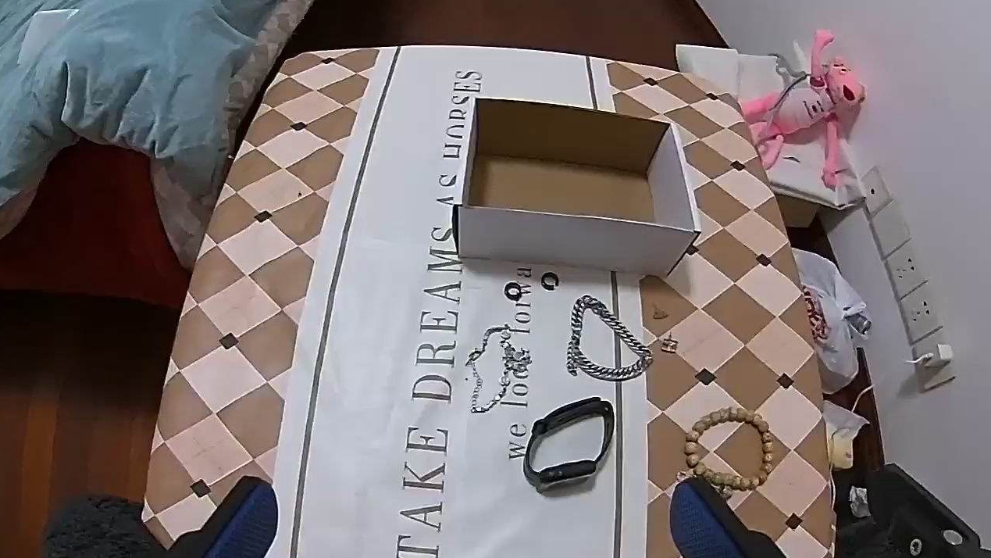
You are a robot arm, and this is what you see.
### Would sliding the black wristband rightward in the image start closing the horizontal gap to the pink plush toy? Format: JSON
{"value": "yes"}

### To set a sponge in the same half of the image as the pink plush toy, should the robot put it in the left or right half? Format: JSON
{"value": "right"}

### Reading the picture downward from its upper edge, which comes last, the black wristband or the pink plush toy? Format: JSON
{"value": "the black wristband"}

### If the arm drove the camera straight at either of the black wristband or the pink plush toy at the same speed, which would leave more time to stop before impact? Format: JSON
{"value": "the pink plush toy"}

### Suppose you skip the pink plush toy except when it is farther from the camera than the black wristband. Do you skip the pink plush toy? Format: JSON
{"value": "no"}

